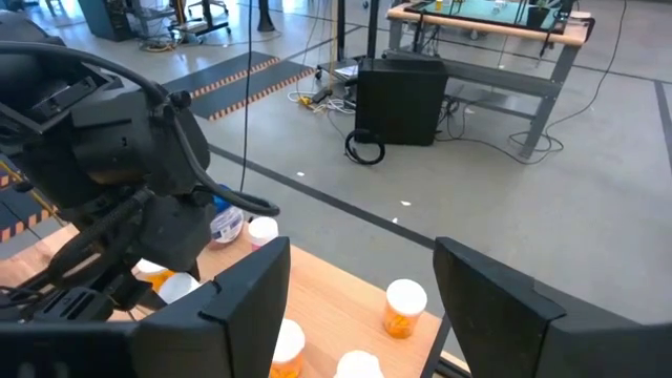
Q: To get to the white cap at pixel (406, 295), must the bottle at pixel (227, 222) move right or left in the picture?
A: Right
Q: is a 0.02 m opening between the fingers too small for the white cap at pixel (406, 295)?
A: Yes
Q: Picture-wise, does getting the white cap at pixel (406, 295) to the bottle require moving it down or up?
A: Up
